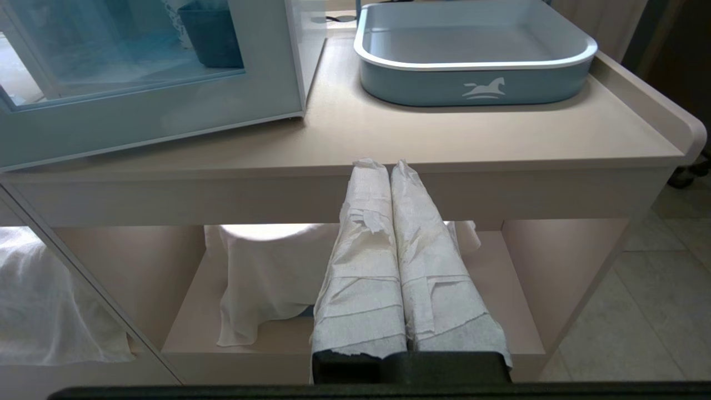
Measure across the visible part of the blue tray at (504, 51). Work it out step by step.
Actual size ≈ 32.6 cm
Edge pixels: (358, 56), (598, 49)
Size in the image = √((598 - 358)² + (56 - 49)²) = 240 px
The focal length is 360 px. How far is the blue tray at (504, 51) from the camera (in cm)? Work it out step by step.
Depth = focal length · actual size / size in the image = 360 · 32.6 / 240 = 48.9 cm
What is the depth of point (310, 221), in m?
0.48
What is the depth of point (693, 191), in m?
1.56
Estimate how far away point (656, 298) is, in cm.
125.1
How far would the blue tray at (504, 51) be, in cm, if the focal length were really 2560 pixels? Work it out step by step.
Depth = focal length · actual size / size in the image = 2560 · 32.6 / 240 = 347.7 cm
